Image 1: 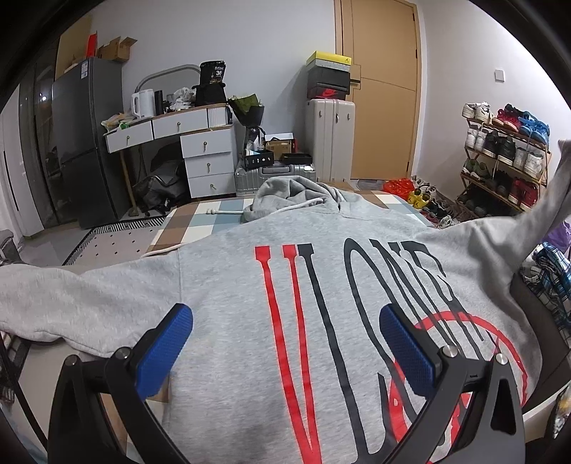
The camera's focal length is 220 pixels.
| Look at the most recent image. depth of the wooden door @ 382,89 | 147.6 centimetres. |
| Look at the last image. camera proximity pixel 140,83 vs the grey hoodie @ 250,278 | The grey hoodie @ 250,278. |
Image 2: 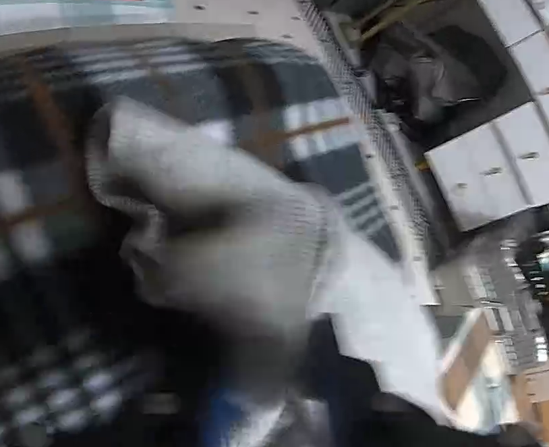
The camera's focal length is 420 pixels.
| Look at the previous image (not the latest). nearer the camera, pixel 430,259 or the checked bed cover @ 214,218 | Pixel 430,259. |
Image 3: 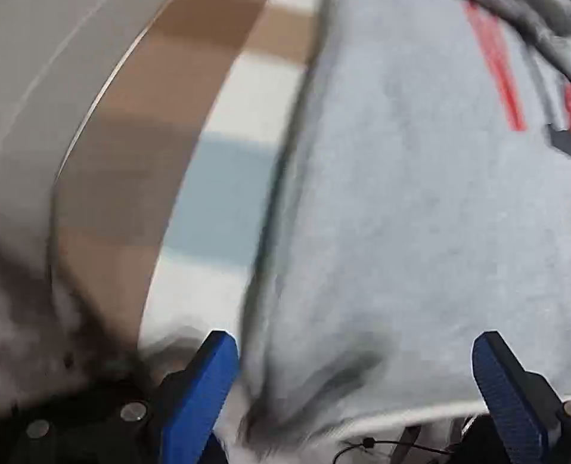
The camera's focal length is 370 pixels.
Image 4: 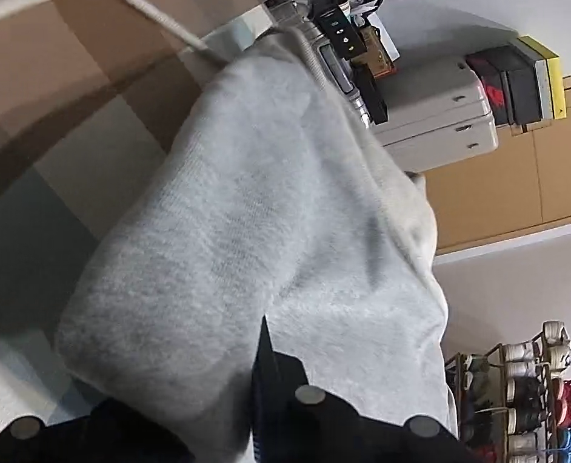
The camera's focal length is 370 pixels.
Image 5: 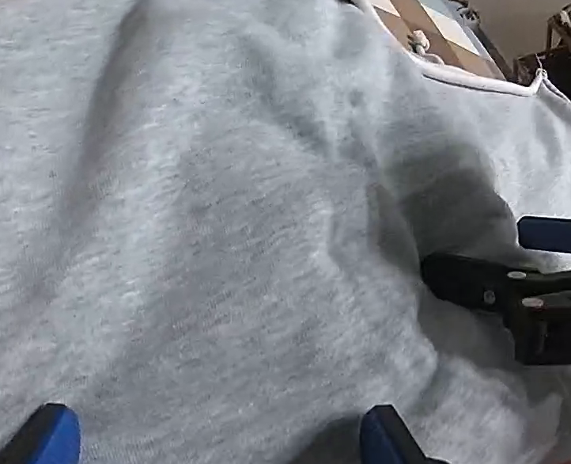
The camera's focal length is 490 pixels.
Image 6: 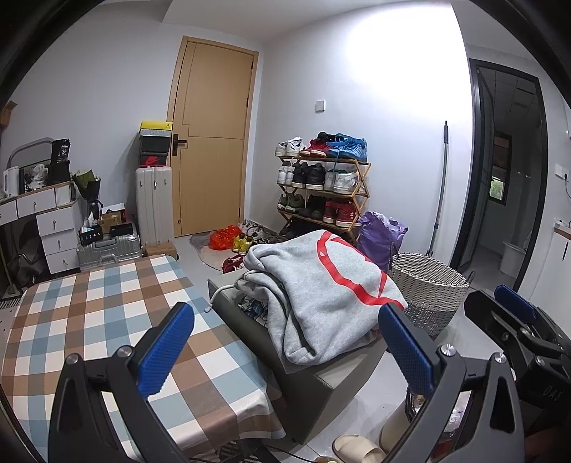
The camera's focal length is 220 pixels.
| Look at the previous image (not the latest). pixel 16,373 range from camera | 9.4 centimetres. |
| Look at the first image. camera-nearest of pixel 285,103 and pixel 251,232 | Pixel 251,232. |
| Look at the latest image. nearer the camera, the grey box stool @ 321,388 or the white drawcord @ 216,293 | The grey box stool. |
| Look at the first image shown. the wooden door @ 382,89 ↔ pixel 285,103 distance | 92.3 centimetres. |
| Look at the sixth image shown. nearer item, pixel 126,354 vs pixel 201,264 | Pixel 126,354. |
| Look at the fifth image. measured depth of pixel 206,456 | 10.3 centimetres. |
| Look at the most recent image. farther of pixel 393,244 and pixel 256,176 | Pixel 256,176. |
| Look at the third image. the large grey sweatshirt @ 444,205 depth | 16.5 centimetres. |
